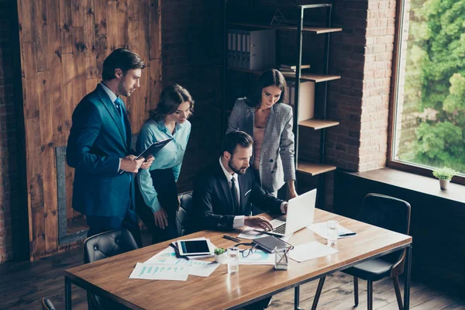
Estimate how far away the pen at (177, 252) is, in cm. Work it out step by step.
Edge pixels: (173, 242), (186, 259)
True size across the line of sight: about 12.7 cm
Apparent size = sqrt((186 - 173)^2 + (259 - 242)^2) = 21 px
Focal length: about 670 px
Distance = focal length * true size / apparent size = 670 * 12.7 / 21 = 405.2 cm
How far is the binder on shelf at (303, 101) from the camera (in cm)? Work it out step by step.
Edge pixels: (300, 82), (300, 121)
True size across the line of sight: about 36.0 cm
Apparent size = 121 - 82 = 39 px
Distance = focal length * true size / apparent size = 670 * 36.0 / 39 = 618.5 cm
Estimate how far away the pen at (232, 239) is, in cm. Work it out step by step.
Edge pixels: (222, 235), (240, 241)
True size across the line of sight: about 11.5 cm
Apparent size = sqrt((240 - 222)^2 + (241 - 235)^2) = 19 px
Distance = focal length * true size / apparent size = 670 * 11.5 / 19 = 405.5 cm
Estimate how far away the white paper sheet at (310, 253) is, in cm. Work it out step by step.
Edge pixels: (288, 257), (332, 247)
True size across the line of sight: about 26.7 cm
Apparent size = sqrt((332 - 288)^2 + (257 - 247)^2) = 45 px
Distance = focal length * true size / apparent size = 670 * 26.7 / 45 = 397.5 cm
